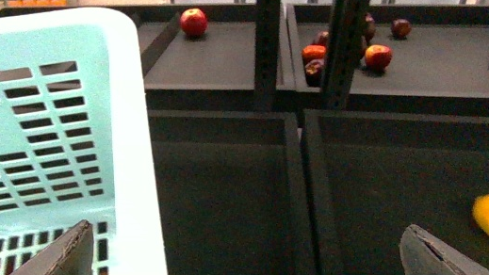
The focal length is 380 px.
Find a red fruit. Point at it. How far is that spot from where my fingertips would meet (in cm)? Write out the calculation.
Where the fingertips would meet: pixel (245, 236), depth ~ 10.0 cm
Red fruit: pixel (193, 20), depth ~ 136.0 cm
Ahead = object depth - fingertip depth = 136.0 - 10.0 = 126.0 cm
Right of the fingertips ~ -8.9 cm
Down from the fingertips ~ -50.3 cm
Total distance = sqrt(ahead**2 + right**2 + down**2) = sqrt(126.0**2 + (-8.9)**2 + (-50.3)**2) = 136.0 cm
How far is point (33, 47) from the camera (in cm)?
25.5
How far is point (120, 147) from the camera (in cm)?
18.7
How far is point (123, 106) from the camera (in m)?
0.204
